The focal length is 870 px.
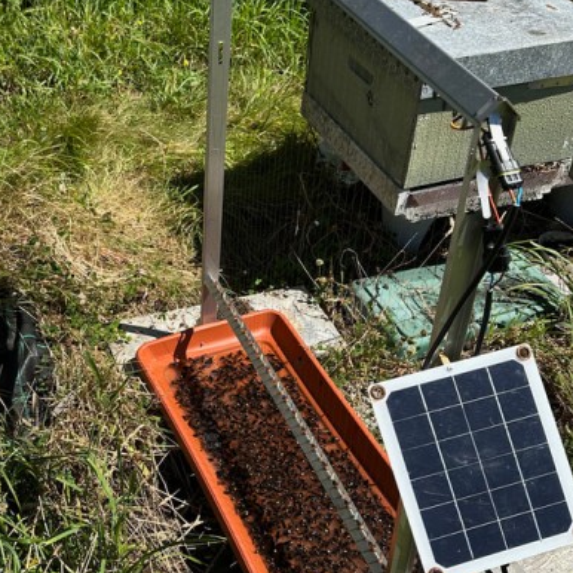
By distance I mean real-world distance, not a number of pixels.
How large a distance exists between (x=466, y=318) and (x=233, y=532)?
1.18 meters

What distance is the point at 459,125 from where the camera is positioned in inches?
80.0

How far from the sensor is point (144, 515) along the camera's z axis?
9.65 feet

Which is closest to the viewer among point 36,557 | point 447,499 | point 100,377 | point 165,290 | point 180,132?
point 447,499

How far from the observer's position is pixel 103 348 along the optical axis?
3536 mm

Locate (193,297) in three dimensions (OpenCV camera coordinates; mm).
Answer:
(-431, 52, 4041)

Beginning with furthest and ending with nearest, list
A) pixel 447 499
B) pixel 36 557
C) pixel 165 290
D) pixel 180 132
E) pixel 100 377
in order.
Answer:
pixel 180 132 → pixel 165 290 → pixel 100 377 → pixel 36 557 → pixel 447 499

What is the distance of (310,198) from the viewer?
181 inches

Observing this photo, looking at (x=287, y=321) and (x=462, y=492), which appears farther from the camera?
(x=287, y=321)

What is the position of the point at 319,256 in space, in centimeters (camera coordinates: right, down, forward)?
(16, -14, 433)

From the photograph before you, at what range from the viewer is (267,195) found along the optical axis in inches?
185

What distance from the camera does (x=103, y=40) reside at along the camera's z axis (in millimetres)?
5442

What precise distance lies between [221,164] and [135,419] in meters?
1.02

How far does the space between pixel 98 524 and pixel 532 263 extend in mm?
2390

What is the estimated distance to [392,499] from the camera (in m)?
2.96

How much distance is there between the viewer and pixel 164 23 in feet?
18.8

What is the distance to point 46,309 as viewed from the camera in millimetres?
3670

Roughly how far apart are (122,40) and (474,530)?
14.6 feet

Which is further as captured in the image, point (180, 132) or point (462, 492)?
point (180, 132)

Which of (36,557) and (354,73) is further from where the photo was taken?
(354,73)

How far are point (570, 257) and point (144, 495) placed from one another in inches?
96.5

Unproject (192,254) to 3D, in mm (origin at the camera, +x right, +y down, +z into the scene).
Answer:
(-463, -156, 4281)

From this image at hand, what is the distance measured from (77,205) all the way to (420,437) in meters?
2.92
